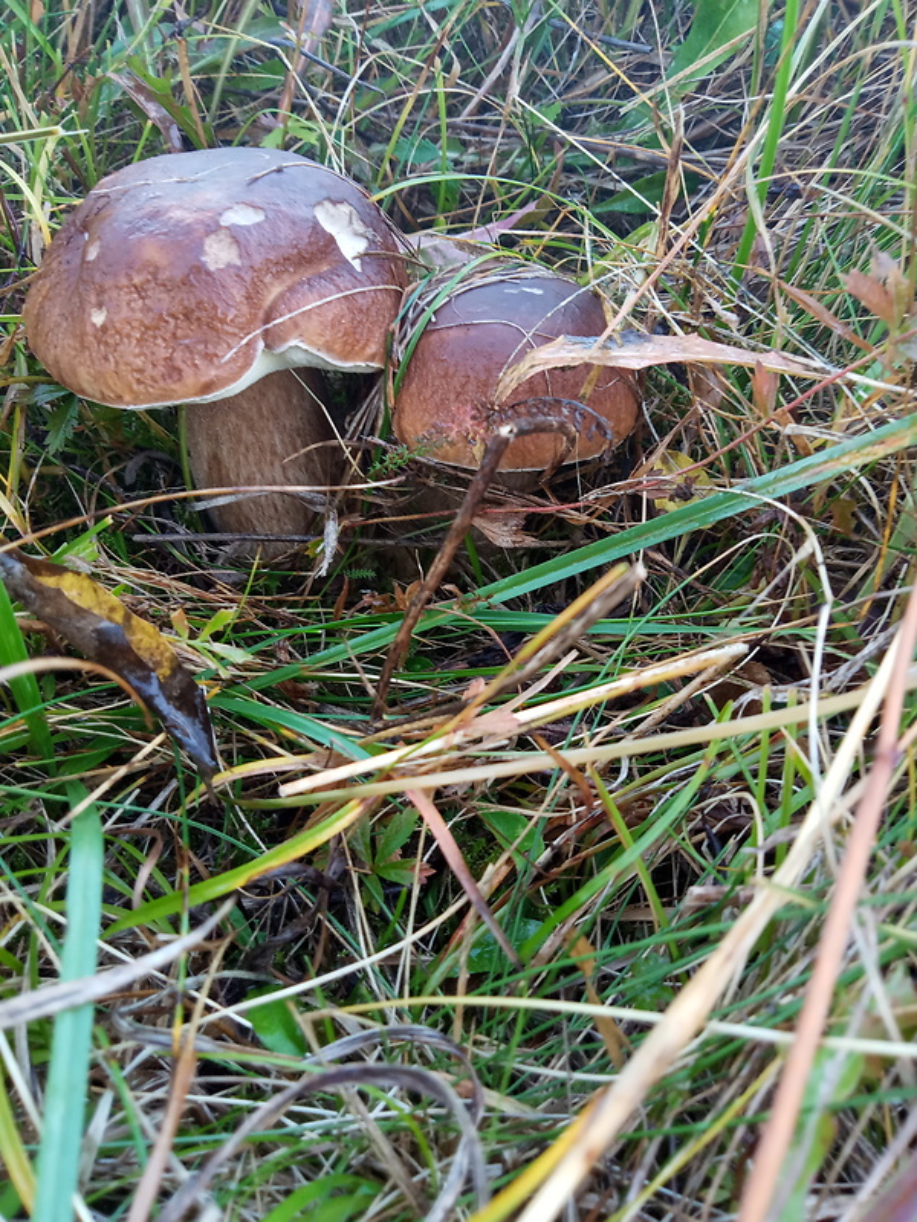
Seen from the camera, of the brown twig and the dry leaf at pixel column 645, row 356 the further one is the dry leaf.
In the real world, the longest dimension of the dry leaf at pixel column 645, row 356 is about 89 millimetres.
